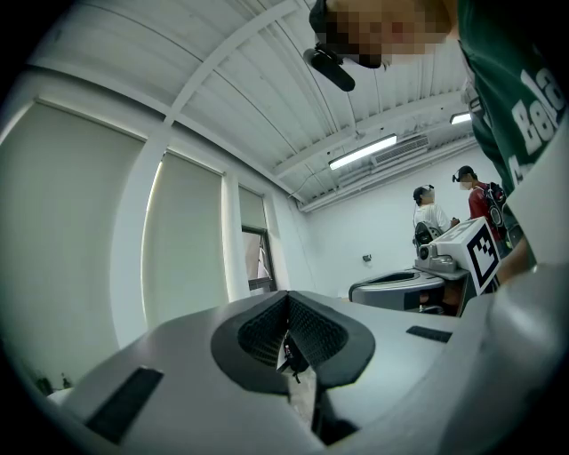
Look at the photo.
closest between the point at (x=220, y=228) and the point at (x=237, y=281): the point at (x=237, y=281)
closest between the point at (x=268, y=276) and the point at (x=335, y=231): the point at (x=268, y=276)
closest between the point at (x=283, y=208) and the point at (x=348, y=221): the point at (x=283, y=208)
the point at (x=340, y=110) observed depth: 1.38 m
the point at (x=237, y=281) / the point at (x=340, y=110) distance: 2.37 m
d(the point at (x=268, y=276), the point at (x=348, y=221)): 2.10 m
